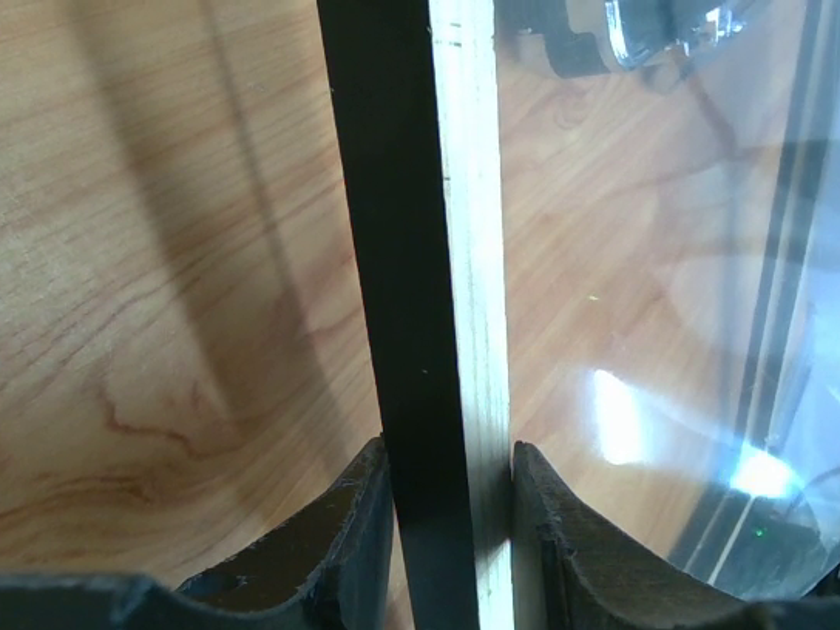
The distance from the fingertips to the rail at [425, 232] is 2.4 in.
